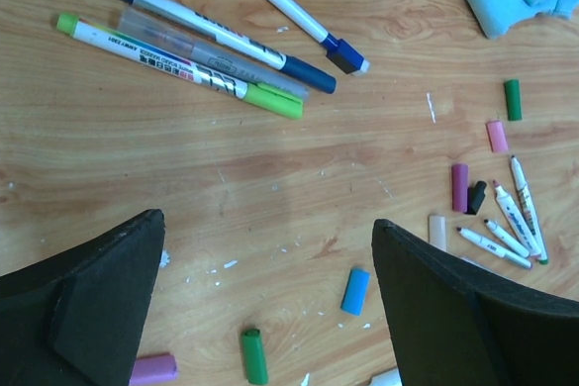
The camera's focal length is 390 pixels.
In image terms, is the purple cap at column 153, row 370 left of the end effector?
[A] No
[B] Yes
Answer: B
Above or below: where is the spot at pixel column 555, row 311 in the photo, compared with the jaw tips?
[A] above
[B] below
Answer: B
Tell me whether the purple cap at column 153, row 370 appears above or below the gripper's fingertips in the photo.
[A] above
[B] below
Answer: B
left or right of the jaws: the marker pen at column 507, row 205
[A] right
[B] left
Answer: A
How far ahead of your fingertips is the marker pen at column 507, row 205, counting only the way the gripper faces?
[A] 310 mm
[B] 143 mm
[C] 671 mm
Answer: B
